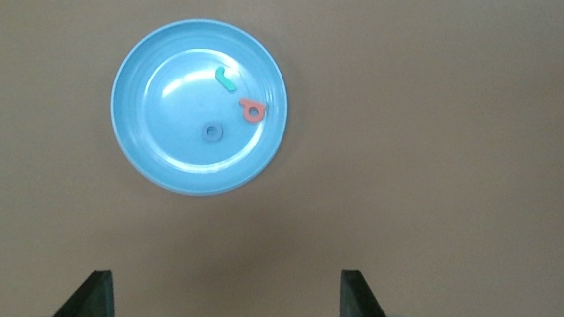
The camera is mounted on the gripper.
How wide is the blue plate, so I know how far to open the claw? [cm] Just the number.
20.0
Estimate depth: the blue plate. [cm] Just the number.
45.2
